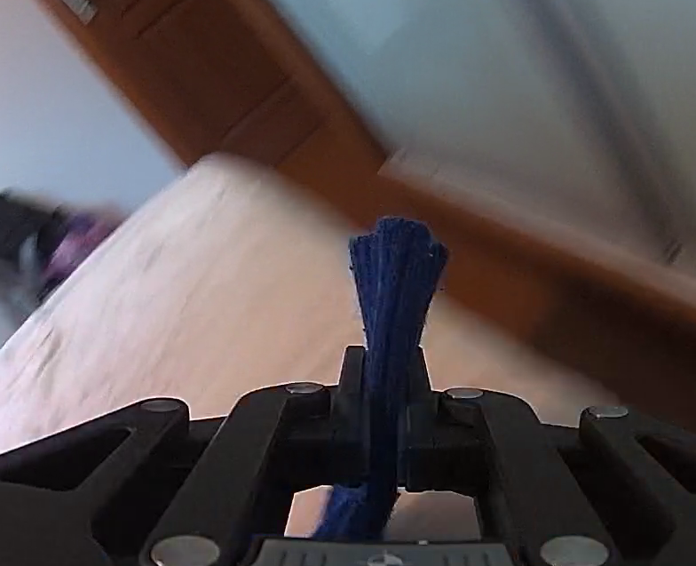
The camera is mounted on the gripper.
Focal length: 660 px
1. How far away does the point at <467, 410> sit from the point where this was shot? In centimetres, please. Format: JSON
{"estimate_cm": 9.9}
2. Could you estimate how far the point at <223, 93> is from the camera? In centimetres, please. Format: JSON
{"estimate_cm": 230.2}
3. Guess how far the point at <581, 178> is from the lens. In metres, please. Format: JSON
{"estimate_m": 0.759}
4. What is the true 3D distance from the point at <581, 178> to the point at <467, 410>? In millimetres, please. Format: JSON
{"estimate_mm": 725}
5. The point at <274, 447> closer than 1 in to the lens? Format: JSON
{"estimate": false}
